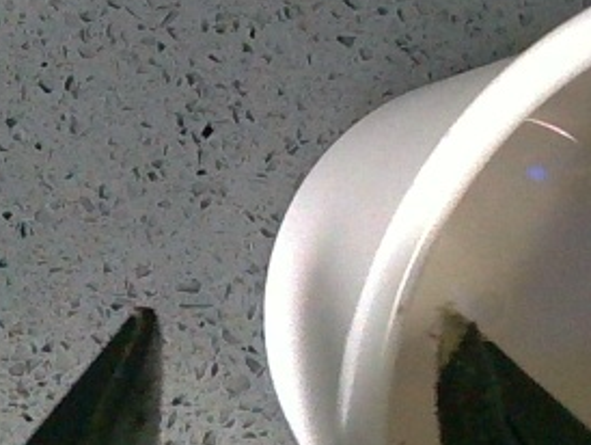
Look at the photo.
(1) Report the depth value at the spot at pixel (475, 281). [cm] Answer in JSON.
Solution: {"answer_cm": 16.8}
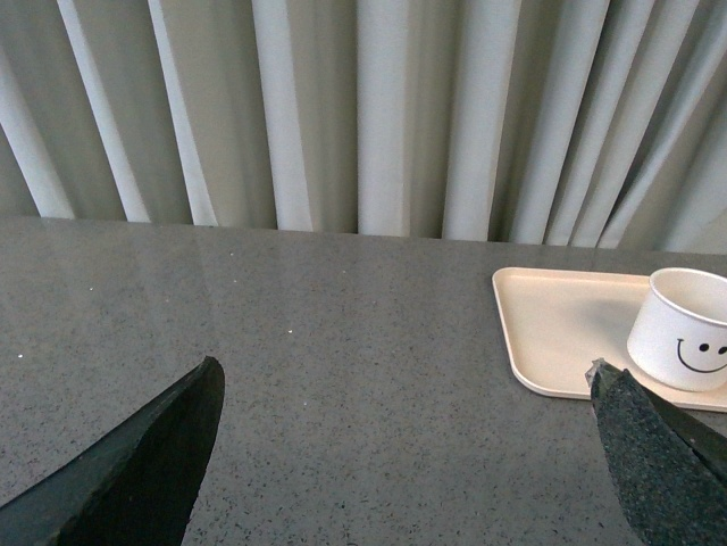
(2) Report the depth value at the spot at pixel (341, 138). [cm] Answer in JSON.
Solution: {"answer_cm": 65.5}
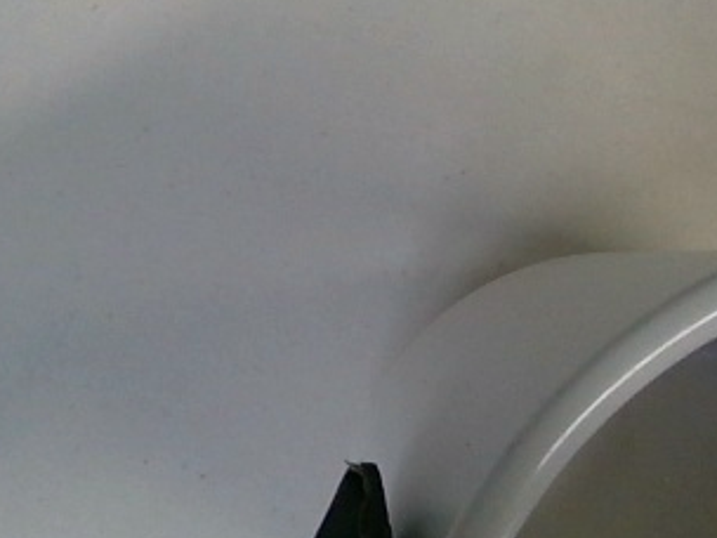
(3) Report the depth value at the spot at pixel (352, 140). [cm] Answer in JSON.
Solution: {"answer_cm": 16.8}
